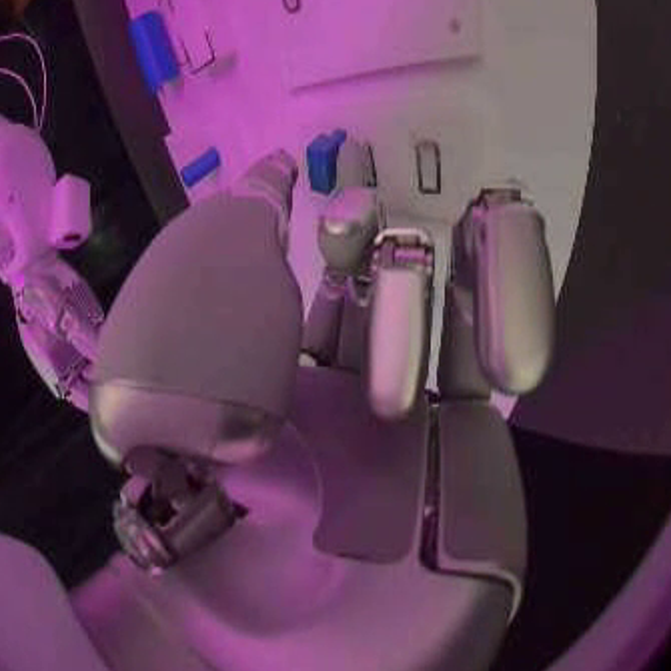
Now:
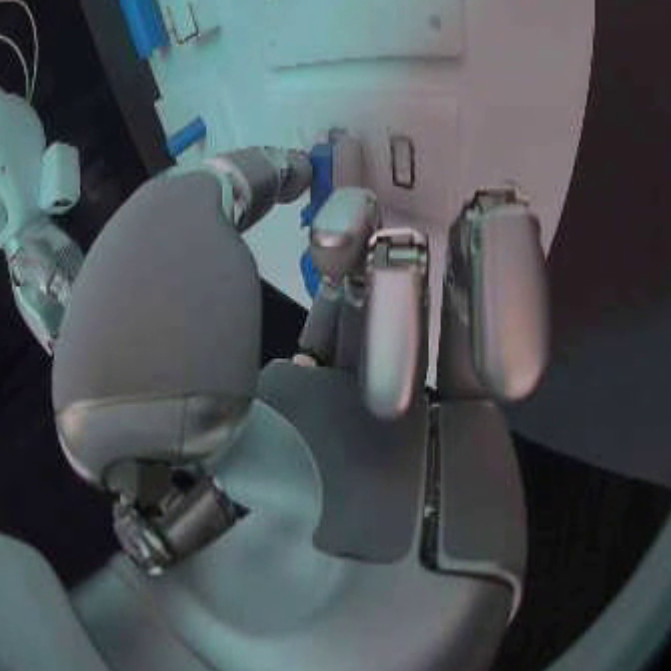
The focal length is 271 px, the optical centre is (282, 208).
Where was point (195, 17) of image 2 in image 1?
[211, 43]
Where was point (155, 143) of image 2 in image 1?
[164, 179]
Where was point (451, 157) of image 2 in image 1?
[475, 157]
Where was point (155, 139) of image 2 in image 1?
[164, 175]
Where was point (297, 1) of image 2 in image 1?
[317, 20]
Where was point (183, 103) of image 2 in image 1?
[195, 135]
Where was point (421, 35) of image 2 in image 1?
[442, 40]
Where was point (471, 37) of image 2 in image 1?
[487, 38]
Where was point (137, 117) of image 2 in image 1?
[144, 154]
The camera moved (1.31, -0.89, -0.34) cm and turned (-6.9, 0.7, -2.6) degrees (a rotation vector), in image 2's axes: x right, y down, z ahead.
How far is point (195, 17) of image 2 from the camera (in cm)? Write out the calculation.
Same point in image 1: (211, 43)
Lens distortion: too large to triangulate
Depth by eye ≈ 16.1 cm
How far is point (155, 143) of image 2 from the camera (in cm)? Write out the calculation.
Same point in image 1: (164, 179)
Lens distortion: too large to triangulate
Depth by eye ≈ 40.2 cm
